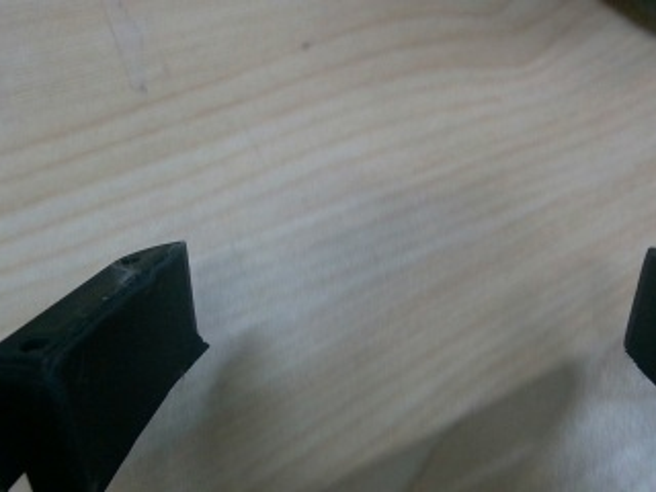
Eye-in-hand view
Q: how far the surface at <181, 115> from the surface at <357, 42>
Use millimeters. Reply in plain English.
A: 63 millimeters or so.
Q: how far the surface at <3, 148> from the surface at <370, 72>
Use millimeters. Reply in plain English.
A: 116 millimeters or so.
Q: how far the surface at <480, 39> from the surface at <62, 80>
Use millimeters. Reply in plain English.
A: 141 millimeters or so.
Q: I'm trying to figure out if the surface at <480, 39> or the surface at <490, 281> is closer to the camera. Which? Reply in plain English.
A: The surface at <490, 281> is closer to the camera.
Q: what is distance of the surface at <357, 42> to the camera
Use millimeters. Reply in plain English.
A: The camera is 151 millimeters from the surface at <357, 42>.
